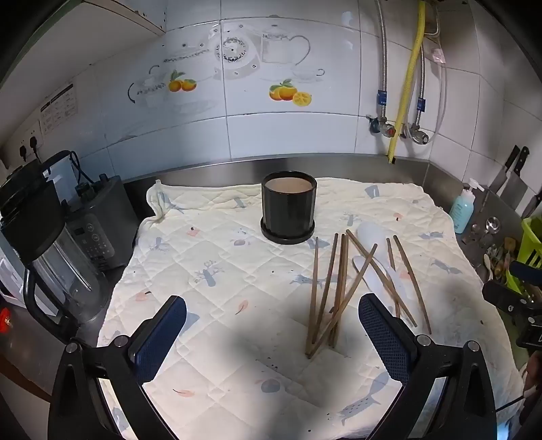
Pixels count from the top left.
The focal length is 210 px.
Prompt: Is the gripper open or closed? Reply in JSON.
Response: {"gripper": "open"}

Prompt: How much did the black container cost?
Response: The photo can't tell what it cost.

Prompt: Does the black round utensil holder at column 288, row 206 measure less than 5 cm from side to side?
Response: no

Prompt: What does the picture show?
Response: A robot's grippers reach over a kitchen counter covered with a quilted cloth, on which a black round container stands near a group of wooden sticks and white utensils, with fruit-decorated tiles behind.

